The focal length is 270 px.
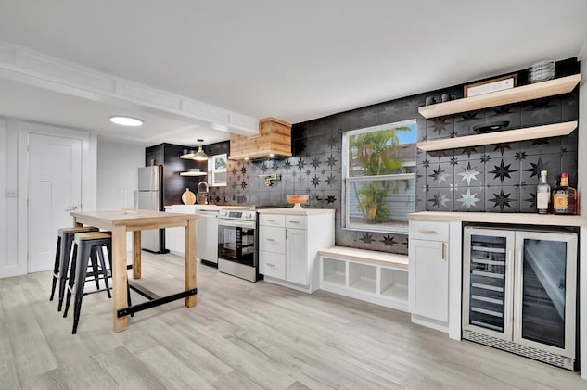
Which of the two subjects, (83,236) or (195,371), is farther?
(83,236)

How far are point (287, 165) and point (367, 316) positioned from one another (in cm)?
245

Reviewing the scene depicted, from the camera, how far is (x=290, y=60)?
7.52 ft

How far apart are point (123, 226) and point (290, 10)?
2.13 metres

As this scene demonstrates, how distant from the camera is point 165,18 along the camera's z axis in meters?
1.75

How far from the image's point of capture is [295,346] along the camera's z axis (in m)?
2.07

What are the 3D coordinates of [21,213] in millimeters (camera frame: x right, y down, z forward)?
(-3952, 269, 3948)

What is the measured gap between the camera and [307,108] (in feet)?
11.4

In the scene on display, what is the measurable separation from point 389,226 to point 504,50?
1.96 meters

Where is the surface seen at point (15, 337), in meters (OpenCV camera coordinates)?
(-2.21, 1.13, 2.16)

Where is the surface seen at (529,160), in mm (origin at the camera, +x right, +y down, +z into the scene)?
(2075, -303, 2400)

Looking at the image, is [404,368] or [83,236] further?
[83,236]

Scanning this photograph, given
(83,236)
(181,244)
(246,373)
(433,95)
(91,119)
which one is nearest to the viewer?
(246,373)

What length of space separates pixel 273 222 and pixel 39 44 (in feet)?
8.74

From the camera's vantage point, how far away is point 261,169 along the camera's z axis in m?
4.63

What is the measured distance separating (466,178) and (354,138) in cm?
143

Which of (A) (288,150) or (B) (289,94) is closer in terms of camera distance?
(B) (289,94)

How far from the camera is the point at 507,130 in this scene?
248 centimetres

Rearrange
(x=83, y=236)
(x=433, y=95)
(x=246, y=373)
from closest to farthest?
(x=246, y=373), (x=83, y=236), (x=433, y=95)

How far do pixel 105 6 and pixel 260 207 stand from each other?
10.1 feet

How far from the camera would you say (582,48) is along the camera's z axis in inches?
80.4

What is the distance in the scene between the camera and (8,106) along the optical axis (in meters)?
3.30

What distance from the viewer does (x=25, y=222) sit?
157 inches
